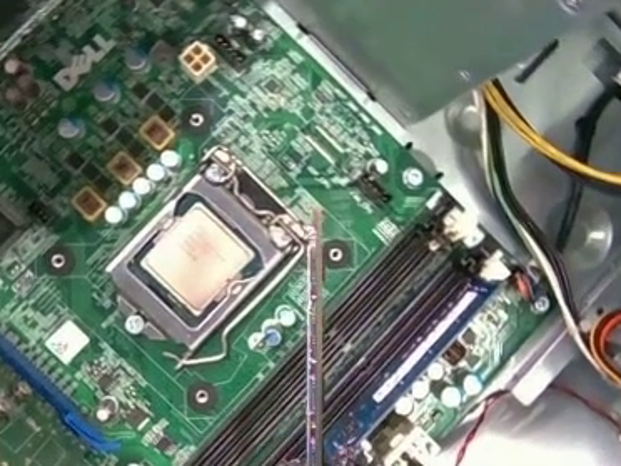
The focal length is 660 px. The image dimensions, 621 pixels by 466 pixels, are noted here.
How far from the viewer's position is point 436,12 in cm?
18.3

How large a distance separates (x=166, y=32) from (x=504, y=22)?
0.14 m

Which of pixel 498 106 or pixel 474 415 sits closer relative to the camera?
pixel 498 106

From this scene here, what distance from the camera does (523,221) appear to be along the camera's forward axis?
0.27 meters

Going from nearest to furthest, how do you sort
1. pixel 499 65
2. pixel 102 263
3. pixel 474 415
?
pixel 499 65
pixel 102 263
pixel 474 415

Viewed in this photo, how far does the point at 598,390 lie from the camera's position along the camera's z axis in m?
0.29

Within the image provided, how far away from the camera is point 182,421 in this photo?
0.25 meters

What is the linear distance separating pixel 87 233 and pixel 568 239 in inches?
7.78

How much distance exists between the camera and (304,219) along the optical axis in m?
0.26

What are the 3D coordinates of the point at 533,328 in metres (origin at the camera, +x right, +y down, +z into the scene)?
(0.090, 0.038, 0.272)

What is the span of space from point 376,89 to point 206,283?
0.10 metres

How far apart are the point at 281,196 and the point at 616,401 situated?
16.9 centimetres

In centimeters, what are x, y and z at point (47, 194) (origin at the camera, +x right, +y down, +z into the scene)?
(-10.0, -1.5, 24.6)

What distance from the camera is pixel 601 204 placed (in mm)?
288

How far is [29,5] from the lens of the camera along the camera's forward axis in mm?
246

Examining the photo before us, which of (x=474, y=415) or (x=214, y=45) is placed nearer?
(x=214, y=45)

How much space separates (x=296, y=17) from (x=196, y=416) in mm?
162

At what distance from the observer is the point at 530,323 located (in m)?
0.27

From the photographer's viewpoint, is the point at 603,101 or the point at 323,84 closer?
the point at 323,84

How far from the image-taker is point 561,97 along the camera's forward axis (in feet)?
0.94

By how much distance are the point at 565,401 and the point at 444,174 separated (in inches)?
4.36

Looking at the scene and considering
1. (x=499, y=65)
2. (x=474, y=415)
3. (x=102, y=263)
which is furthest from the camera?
(x=474, y=415)

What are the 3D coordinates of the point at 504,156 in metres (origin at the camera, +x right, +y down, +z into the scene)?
(0.081, -0.032, 0.282)
